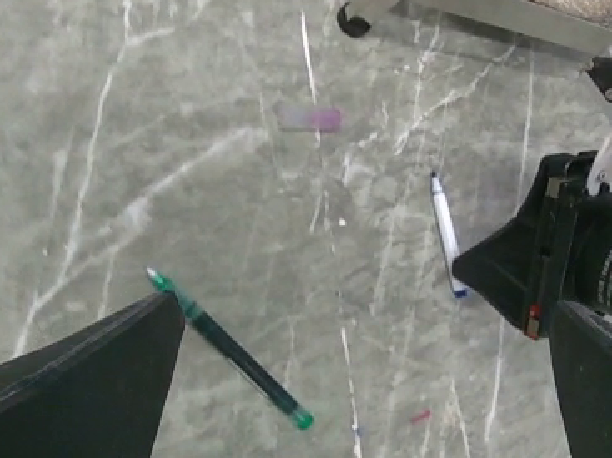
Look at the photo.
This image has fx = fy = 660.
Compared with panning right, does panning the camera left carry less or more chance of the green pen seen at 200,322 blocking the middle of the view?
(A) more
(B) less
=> (A) more
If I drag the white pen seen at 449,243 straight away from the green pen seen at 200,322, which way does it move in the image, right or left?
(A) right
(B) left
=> (A) right
